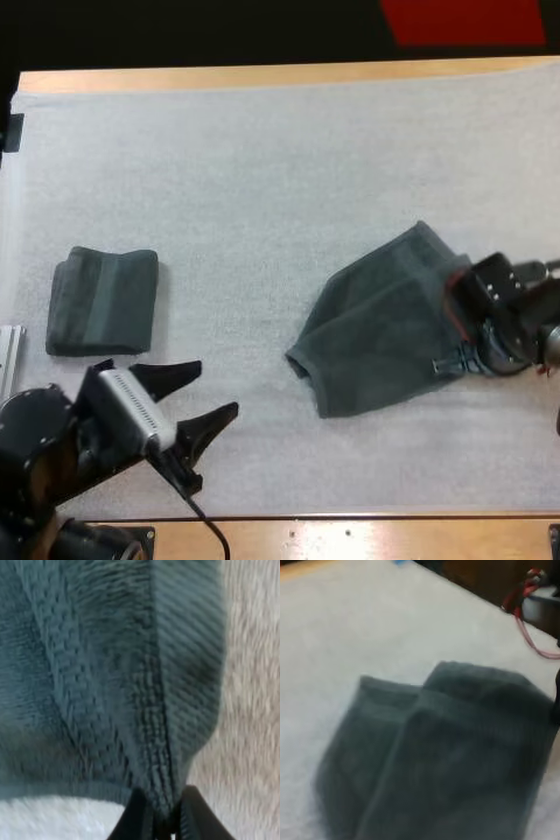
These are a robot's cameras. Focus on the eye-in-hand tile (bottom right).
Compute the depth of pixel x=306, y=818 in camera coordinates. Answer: Roughly 14.0 inches.
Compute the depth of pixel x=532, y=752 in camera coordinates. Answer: Roughly 15.9 inches.
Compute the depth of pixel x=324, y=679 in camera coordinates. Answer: Roughly 18.4 inches.
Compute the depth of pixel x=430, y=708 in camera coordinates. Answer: Roughly 16.9 inches.
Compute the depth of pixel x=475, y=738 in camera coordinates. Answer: Roughly 16.4 inches.
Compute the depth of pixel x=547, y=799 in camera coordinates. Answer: Roughly 15.8 inches.
